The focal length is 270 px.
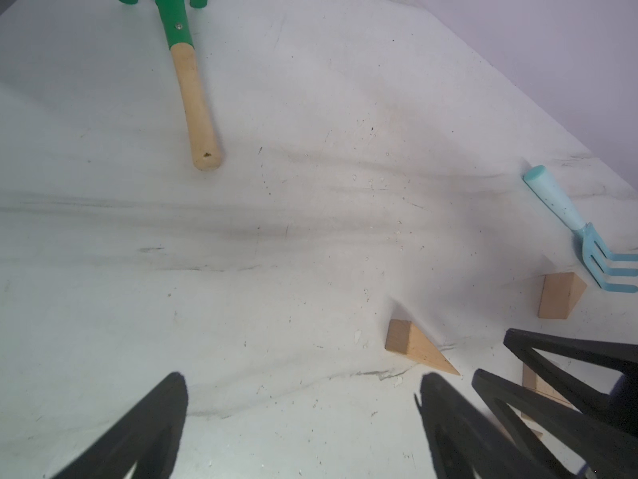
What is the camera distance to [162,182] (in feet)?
0.670

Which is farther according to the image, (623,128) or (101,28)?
(623,128)

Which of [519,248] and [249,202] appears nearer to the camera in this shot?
[249,202]

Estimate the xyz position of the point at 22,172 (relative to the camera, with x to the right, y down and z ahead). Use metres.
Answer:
(-0.201, -0.042, 0.171)

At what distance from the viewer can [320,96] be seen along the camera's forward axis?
0.916 ft

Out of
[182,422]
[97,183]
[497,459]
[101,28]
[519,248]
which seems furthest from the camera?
[519,248]

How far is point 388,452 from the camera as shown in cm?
23.5

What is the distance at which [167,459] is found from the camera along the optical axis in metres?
0.081

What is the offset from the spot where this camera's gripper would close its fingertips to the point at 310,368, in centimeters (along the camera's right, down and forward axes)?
(-0.3, 5.0, 12.6)

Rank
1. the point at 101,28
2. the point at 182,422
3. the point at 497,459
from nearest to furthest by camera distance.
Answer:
the point at 497,459 → the point at 182,422 → the point at 101,28

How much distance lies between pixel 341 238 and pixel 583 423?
184 mm

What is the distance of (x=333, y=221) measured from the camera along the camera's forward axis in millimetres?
257

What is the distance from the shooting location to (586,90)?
0.419m

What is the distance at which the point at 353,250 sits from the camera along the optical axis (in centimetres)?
25.9

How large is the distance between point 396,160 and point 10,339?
0.340 meters

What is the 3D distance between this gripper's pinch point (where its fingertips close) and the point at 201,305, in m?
0.133

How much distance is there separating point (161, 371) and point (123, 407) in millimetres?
28

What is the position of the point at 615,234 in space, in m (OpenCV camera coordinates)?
(0.466, -0.007, 0.447)

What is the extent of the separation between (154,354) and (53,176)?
0.136 metres

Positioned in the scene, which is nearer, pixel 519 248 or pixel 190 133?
pixel 190 133

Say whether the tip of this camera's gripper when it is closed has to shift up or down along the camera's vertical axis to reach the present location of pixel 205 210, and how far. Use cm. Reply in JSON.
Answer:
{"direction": "up", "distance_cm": 7.1}

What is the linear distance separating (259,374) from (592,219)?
0.533 meters

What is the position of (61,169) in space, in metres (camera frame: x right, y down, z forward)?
(-0.182, -0.046, 0.180)

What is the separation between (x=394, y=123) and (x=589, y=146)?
40.5cm

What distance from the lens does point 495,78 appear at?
40.8 cm

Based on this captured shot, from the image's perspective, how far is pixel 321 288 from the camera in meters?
0.239

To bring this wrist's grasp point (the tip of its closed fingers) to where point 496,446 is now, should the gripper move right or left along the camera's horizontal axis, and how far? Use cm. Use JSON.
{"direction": "right", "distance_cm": 4.6}
